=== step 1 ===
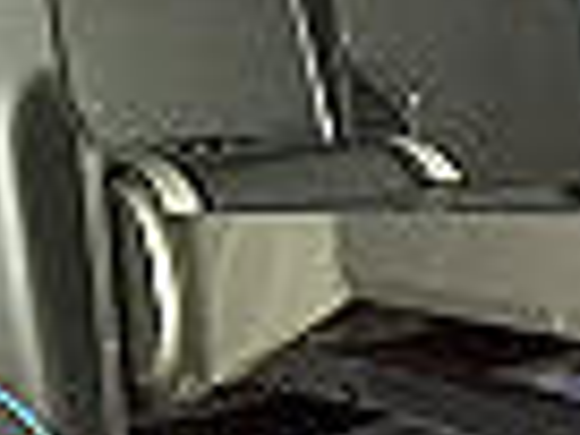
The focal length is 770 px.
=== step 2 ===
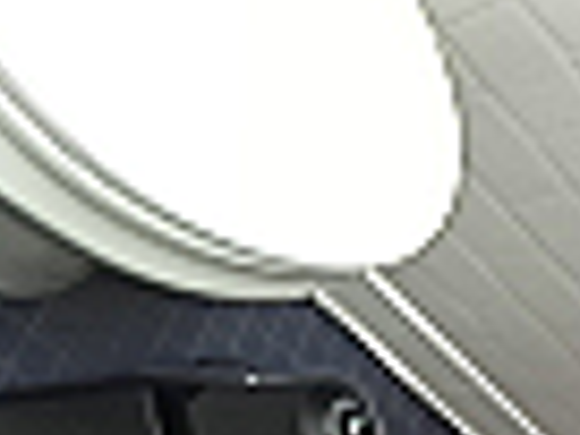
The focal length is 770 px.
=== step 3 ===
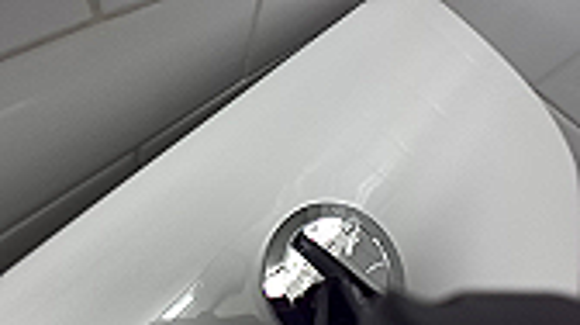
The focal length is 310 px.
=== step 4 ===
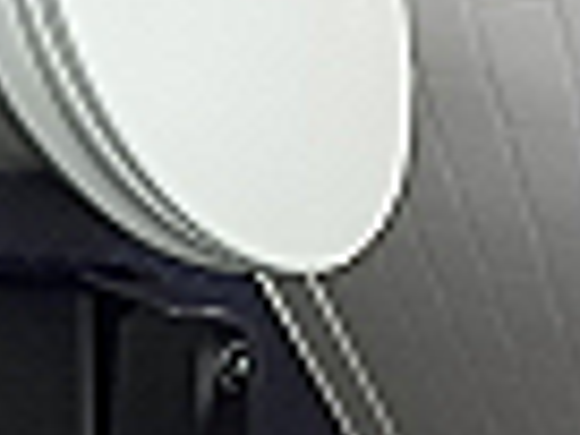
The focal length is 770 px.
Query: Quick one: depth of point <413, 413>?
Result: Somewhere near 147 centimetres.
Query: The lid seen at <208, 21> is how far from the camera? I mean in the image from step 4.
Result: Estimated at 56 centimetres.
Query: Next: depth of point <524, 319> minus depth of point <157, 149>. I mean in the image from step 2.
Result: Estimated 66 centimetres.
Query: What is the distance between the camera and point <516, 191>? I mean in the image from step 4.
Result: Roughly 96 centimetres from the viewpoint.
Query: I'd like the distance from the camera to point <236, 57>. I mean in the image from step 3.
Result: Somewhere near 22 centimetres.
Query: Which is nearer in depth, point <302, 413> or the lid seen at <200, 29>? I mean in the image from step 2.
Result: That would be the lid seen at <200, 29>.
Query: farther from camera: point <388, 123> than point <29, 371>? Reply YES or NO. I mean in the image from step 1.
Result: YES
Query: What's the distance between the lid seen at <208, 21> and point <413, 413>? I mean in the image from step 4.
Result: Somewhere around 108 centimetres.
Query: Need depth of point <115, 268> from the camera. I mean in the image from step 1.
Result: About 38 centimetres from the camera.
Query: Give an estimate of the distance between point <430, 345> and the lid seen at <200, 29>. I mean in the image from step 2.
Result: Roughly 83 centimetres.
